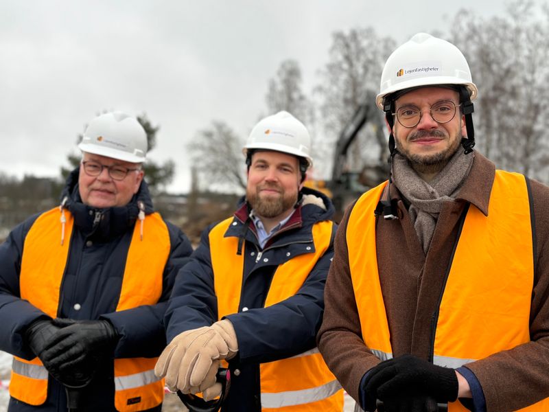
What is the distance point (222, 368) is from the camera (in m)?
2.14

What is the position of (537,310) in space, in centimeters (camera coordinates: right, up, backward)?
(100, -40, -178)

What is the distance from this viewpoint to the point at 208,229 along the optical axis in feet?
9.76

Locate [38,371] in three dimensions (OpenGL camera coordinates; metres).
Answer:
(-1.37, -0.96, -2.73)

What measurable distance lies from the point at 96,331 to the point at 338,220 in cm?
1212

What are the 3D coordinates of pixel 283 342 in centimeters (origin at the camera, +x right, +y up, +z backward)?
(4, -65, -222)

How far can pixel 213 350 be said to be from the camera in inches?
80.5

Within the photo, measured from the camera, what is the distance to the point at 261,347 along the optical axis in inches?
85.8

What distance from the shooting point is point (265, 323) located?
2199 mm

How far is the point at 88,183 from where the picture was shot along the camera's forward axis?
312 cm

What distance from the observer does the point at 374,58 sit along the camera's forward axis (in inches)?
997

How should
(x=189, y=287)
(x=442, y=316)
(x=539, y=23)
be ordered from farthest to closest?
(x=539, y=23) > (x=189, y=287) > (x=442, y=316)

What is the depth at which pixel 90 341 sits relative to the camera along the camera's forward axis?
253 cm

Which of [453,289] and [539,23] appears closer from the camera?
[453,289]

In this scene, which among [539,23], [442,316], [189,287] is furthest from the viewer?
[539,23]

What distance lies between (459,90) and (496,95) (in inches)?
805

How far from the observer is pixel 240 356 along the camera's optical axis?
2143 millimetres

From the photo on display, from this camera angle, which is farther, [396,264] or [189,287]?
[189,287]

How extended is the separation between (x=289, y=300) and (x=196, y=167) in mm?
41175

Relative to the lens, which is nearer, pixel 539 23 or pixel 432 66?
pixel 432 66

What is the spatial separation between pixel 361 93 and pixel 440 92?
78.0 ft

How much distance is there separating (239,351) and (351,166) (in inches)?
947

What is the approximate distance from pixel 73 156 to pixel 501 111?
883 inches
